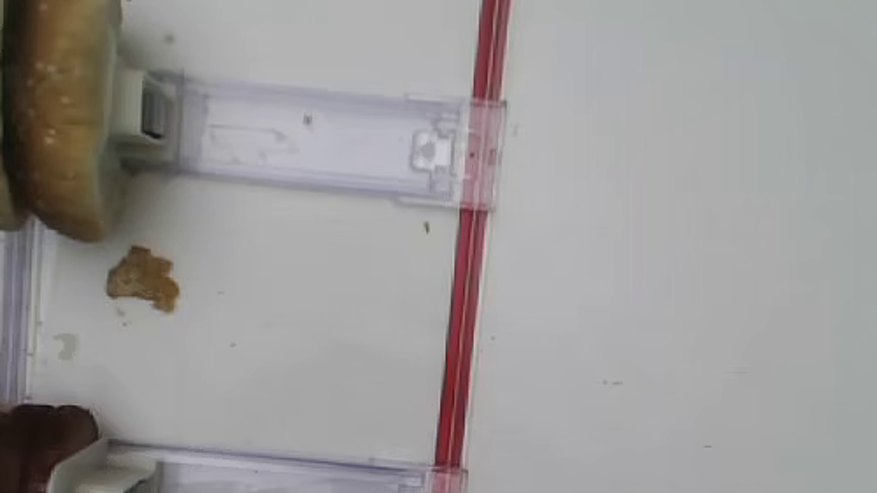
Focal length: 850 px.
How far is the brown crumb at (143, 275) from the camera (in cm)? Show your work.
Real size ≈ 2.4 cm
Endpoints: (113, 268), (178, 285)
Apparent size = √((178 − 113)² + (285 − 268)²) = 67 px
Depth = focal length × real size / apparent size = 850 × 2.4 / 67 = 30.4 cm
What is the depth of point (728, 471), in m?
0.326
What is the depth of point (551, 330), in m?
0.320
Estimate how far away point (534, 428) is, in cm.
32.3
